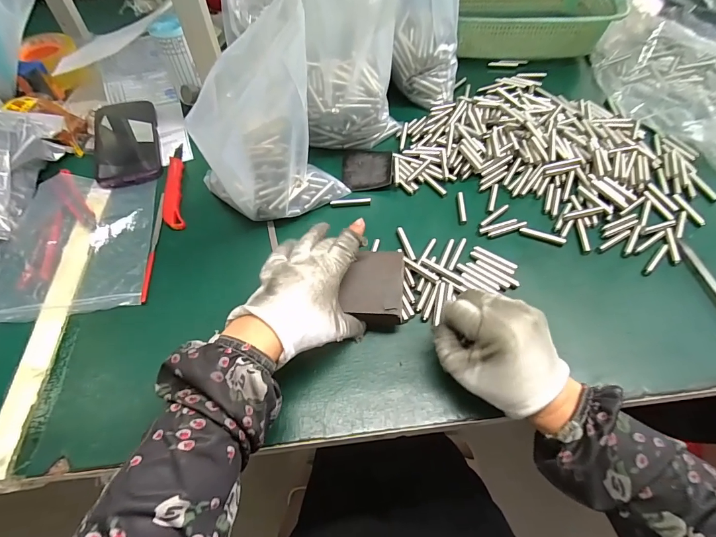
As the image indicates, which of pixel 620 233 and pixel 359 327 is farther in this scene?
pixel 620 233

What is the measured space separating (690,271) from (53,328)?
0.655 meters

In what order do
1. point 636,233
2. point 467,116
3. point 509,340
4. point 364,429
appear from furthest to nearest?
1. point 467,116
2. point 636,233
3. point 364,429
4. point 509,340

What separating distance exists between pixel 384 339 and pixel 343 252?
0.094m

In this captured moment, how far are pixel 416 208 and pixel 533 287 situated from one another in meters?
0.161

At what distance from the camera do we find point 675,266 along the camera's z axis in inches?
16.04

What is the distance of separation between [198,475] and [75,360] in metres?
0.223

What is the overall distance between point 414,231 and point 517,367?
210mm

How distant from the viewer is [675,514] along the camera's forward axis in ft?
0.780

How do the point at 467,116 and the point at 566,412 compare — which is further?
the point at 467,116

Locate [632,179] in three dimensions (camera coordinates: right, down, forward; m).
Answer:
(0.339, -0.110, 0.469)

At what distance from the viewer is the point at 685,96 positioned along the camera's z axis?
540mm

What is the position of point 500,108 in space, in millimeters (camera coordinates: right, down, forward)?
(204, -229, 542)

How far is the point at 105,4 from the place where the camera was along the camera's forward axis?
0.916 m

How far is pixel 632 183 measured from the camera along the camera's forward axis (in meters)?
0.468

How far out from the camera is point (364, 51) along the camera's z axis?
0.412 m

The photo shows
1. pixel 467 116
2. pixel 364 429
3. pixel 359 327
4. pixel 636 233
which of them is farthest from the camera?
pixel 467 116

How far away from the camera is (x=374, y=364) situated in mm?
348

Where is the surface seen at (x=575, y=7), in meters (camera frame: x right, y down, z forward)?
(0.421, -0.506, 0.736)

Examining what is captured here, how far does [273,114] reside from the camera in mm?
345

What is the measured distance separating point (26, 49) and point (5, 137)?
322 mm

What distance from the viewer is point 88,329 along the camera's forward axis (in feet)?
1.229

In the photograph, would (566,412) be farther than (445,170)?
No
